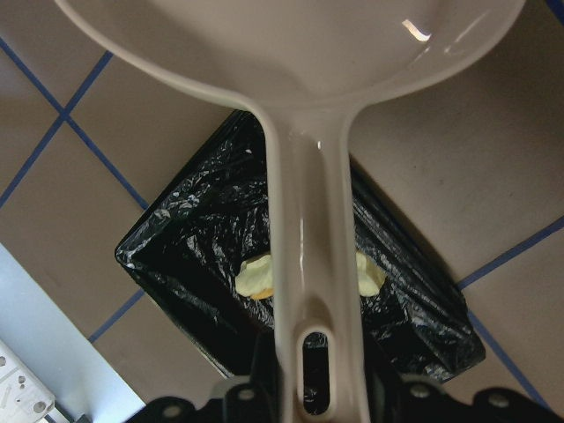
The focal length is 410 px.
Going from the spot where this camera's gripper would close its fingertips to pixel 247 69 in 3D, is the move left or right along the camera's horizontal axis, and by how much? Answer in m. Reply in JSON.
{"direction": "left", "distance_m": 0.031}

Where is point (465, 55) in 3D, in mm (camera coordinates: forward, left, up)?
(163, -72, 63)

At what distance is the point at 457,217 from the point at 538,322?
0.499ft

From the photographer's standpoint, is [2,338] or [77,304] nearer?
[77,304]

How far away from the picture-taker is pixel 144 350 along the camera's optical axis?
60.7cm

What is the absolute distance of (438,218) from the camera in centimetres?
45.0

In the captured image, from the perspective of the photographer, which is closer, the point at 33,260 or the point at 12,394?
the point at 33,260

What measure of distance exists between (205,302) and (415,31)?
38.0cm

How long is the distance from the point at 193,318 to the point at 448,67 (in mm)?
392

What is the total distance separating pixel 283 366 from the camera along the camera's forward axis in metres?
0.128

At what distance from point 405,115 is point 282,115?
31.6cm

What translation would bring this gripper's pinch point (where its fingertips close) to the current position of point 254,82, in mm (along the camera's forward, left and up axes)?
(46, 28, 124)

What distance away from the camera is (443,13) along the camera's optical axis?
206 millimetres

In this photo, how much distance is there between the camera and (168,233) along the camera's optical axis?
45.1cm

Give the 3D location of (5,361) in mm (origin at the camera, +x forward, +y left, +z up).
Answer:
(1833, 1256, -671)

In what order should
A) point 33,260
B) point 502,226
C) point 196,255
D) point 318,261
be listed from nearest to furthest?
point 318,261 → point 502,226 → point 196,255 → point 33,260

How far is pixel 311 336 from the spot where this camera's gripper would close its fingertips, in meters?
0.017

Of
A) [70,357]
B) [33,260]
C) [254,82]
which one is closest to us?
[254,82]

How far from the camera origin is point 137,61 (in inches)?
6.01

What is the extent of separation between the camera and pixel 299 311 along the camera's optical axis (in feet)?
0.447

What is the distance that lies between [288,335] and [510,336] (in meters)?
0.433

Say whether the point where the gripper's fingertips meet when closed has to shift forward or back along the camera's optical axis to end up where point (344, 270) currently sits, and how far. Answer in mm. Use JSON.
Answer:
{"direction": "back", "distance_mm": 21}

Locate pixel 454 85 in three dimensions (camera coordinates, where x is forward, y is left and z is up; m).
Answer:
(0.410, -0.171, 0.128)

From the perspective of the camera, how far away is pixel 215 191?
42.3 centimetres

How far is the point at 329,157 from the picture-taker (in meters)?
0.146

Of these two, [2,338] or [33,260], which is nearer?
[33,260]

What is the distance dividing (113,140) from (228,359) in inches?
12.13
